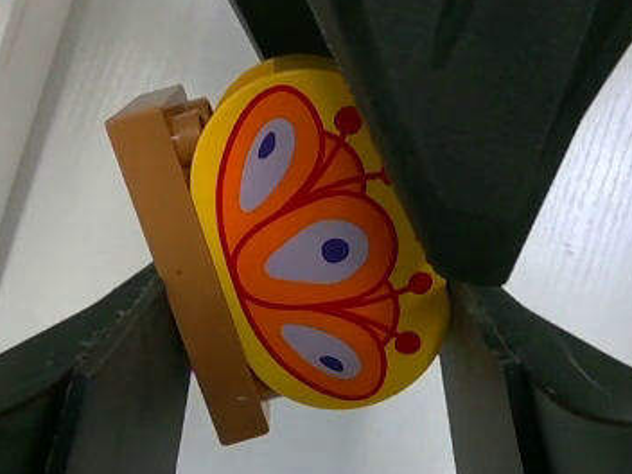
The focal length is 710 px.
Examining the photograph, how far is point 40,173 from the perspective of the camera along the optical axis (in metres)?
0.280

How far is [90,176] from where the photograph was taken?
0.921 ft

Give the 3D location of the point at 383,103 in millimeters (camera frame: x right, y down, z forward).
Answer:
(8, -15, 80)

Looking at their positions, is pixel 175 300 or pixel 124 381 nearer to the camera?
pixel 124 381

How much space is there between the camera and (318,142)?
114mm

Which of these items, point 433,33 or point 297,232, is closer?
point 433,33

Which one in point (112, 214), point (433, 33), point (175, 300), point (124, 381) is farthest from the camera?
point (112, 214)

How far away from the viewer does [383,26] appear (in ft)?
0.244

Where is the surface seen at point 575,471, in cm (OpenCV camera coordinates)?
(2.2, 2.0, 6.1)

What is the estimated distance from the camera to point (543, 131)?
0.088 meters

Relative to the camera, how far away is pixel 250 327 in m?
0.124

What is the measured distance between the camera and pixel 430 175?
0.278 ft

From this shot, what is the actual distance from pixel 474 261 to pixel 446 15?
0.034m

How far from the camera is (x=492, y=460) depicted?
0.095 m

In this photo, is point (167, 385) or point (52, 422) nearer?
point (52, 422)

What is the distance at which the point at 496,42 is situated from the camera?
80 mm

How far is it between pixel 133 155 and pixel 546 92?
0.213 ft

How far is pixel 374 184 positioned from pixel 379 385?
0.124 feet

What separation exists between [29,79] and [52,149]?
32 millimetres

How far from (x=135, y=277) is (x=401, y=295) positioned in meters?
0.048

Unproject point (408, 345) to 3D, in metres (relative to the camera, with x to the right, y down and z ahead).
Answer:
(0.017, 0.019, 0.127)

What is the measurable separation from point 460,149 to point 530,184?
1.3 cm

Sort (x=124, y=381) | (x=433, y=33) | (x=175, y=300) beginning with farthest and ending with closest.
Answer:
(x=175, y=300), (x=124, y=381), (x=433, y=33)
